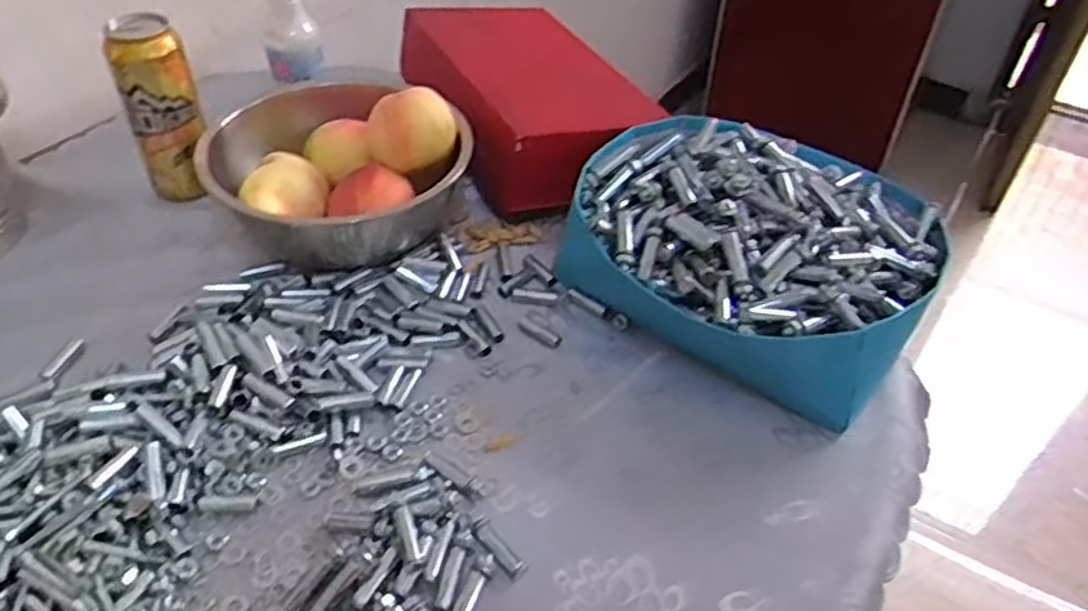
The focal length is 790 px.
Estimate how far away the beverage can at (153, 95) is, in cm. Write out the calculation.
Opposite edges: (131, 13), (196, 199)
True span ≈ 18.4 cm
Span in pixels = √((196 − 131)² + (199 − 13)²) = 197 px
Distance = focal length × true span ÷ span in pixels = 790 × 18.4 ÷ 197 = 73.8 cm
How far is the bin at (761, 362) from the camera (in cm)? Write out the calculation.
Opposite edges: (590, 159), (912, 335)
True span ≈ 31.4 cm
Span in pixels = √((912 − 590)² + (335 − 159)²) = 367 px
Distance = focal length × true span ÷ span in pixels = 790 × 31.4 ÷ 367 = 67.6 cm
